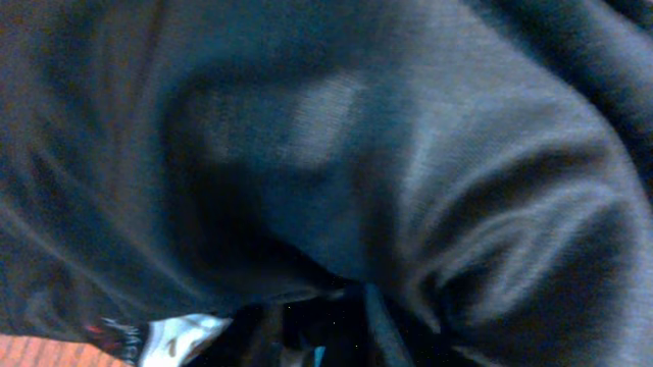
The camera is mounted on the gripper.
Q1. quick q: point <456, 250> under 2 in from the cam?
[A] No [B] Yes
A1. A

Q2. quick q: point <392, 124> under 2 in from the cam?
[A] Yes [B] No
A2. B

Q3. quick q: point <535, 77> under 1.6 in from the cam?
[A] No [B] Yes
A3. A

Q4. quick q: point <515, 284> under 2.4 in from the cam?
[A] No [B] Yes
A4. A

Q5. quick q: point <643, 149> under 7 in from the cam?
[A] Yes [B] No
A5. A

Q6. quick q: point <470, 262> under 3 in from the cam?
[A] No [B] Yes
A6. A

